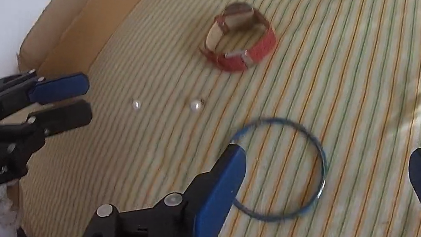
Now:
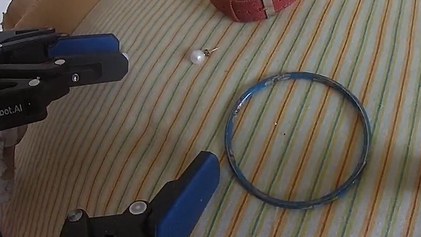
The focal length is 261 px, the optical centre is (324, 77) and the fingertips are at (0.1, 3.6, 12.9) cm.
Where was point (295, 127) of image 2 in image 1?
[271, 162]
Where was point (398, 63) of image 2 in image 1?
[354, 106]
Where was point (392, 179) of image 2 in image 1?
[342, 202]
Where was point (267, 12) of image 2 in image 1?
[247, 65]
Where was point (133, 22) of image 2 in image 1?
[139, 71]
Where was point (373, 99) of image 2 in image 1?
[331, 139]
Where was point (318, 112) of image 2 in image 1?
[288, 150]
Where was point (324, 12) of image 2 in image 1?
[294, 61]
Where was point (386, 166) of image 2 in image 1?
[337, 193]
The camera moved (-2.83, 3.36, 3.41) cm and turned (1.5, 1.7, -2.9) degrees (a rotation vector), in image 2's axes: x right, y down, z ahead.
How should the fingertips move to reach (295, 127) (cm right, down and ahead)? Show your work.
Same point in image 1: (271, 162)
Lens distortion: too large to triangulate
Estimated depth ≈ 12.5 cm
Right of the camera = (x - centre x) * depth / focal length = (295 - 324) * 12.5 / 261 = -1.4 cm
Down from the camera = (y - centre y) * depth / focal length = (127 - 77) * 12.5 / 261 = 2.4 cm
From the fingertips = (right, down, depth) - fingertips = (-1.4, 2.4, 12.5) - (0.1, 3.6, 12.9) = (-1.5, -1.2, -0.4) cm
Between the fingers? maybe
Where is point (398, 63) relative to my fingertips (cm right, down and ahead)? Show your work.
Same point in image 1: (354, 106)
Lens distortion: small
Corrected for the turn = (354, 106) rotated by (-1.5, -1.7, 2.9) degrees = (345, 114)
Disparity in x = 345 - 398 = -53 px
Pixels from centre = 345 - 324 = 21 px
Depth = (focal length * move right - pixels from centre * move ahead) / disparity = (261 * (-2.83) - 21 * 3.41) / (-53) = (-738.63 - 71.61) / (-53) = -810.24 / (-53) = 15.3 cm
Right of the camera ≈ 4.5 cm
Down from the camera ≈ -0.9 cm
From the fingertips = (right, down, depth) - fingertips = (4.5, -0.9, 15.3) - (0.1, 3.6, 12.9) = (4.4, -4.5, 2.4) cm
Between the fingers? no
